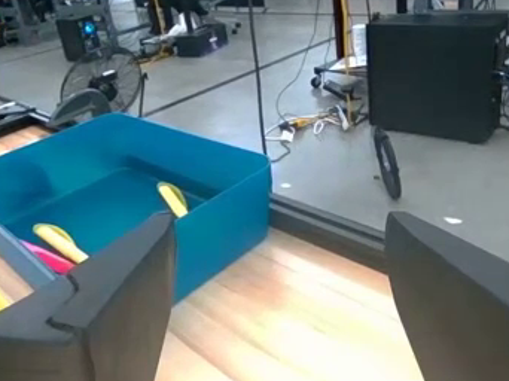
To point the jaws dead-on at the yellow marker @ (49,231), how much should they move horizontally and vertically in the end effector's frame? Move 6.7 in left and 6.0 in down.
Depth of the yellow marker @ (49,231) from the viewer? Around 16.2 in.
